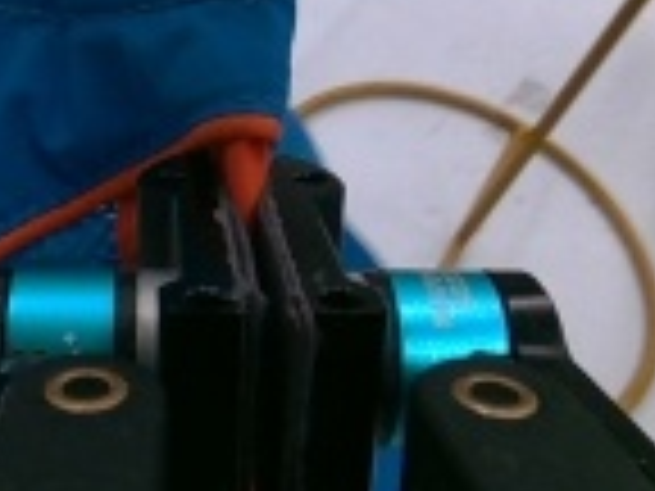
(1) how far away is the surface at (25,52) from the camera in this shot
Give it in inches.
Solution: 4.6 in or so.
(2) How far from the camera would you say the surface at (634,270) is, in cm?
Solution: Around 40.9 cm.
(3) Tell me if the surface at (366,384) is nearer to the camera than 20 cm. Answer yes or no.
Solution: yes
